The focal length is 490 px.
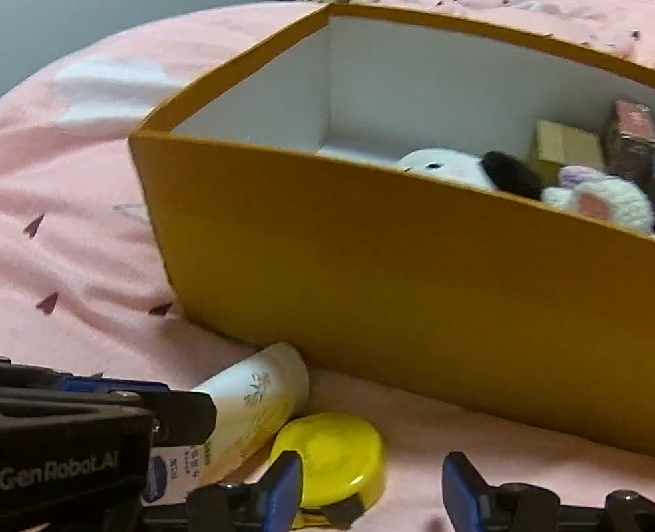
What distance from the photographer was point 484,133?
0.35 m

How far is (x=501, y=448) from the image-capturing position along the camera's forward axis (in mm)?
197

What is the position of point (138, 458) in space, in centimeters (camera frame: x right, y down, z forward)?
(-4.3, 4.1, 10.0)

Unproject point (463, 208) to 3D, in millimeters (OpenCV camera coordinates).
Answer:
(41, -18, 150)

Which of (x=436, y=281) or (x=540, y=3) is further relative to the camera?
(x=540, y=3)

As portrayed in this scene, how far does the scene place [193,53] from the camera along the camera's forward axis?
0.36 meters

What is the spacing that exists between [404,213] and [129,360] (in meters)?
0.15

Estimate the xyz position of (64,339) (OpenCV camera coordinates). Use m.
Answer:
(-0.127, 0.031, 0.215)

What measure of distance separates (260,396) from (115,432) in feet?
0.35

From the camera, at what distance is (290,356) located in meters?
0.22

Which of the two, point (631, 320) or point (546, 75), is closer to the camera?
point (631, 320)

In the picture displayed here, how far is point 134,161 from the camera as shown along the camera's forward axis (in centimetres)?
19.3

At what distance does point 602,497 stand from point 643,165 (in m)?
0.19

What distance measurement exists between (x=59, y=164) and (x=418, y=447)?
26.5 cm

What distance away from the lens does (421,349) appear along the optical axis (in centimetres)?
20.3

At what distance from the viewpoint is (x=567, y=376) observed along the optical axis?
17.9 cm

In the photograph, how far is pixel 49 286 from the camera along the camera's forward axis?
0.23 metres

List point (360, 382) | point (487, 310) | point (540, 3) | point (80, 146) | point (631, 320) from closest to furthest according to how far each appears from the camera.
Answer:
point (631, 320)
point (487, 310)
point (360, 382)
point (80, 146)
point (540, 3)

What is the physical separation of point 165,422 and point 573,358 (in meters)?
0.15

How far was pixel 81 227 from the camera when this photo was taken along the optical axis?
0.25 meters

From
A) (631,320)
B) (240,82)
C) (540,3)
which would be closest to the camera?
(631,320)

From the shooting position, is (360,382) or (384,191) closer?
(384,191)

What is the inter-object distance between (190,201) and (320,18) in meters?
0.20
